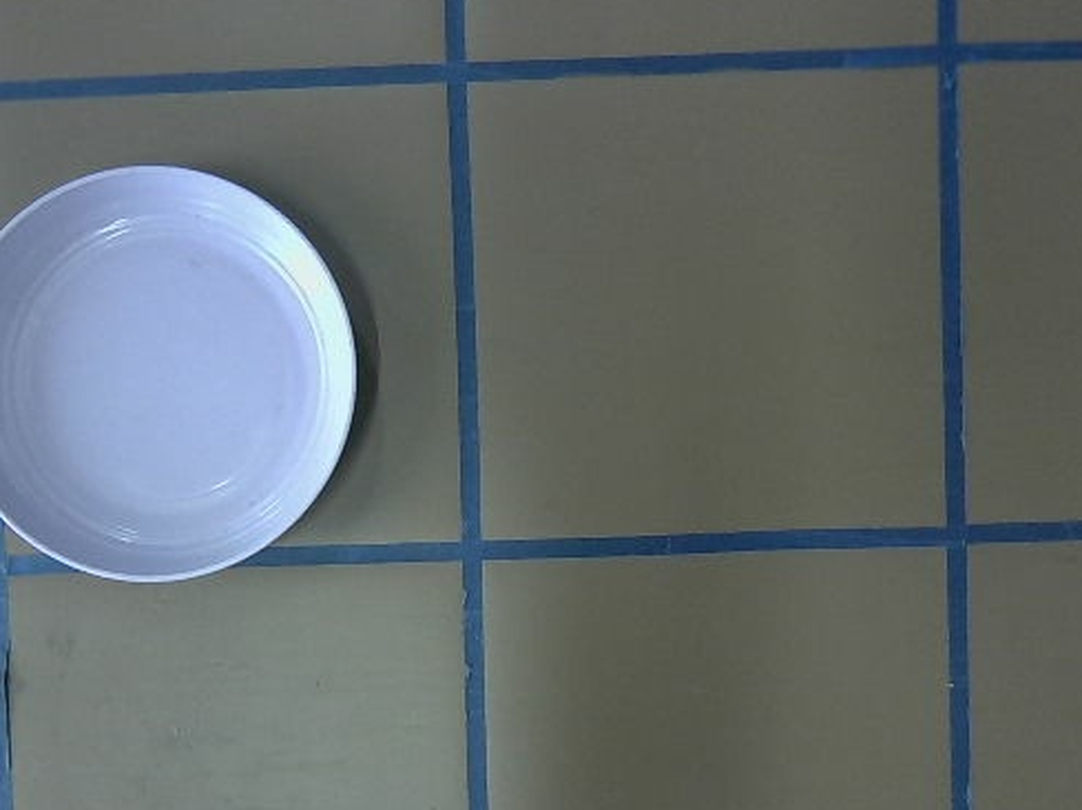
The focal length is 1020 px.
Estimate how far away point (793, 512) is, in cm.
50.7
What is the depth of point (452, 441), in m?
0.510
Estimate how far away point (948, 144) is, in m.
0.504
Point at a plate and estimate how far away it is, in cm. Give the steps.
Location: (151, 355)
Edges: (150, 167), (150, 580)
Size in the image = 580 - 167 = 413 px
Real size: about 19.8 cm
Distance from the camera = focal length * real size / size in the image = 1020 * 19.8 / 413 = 48.9 cm
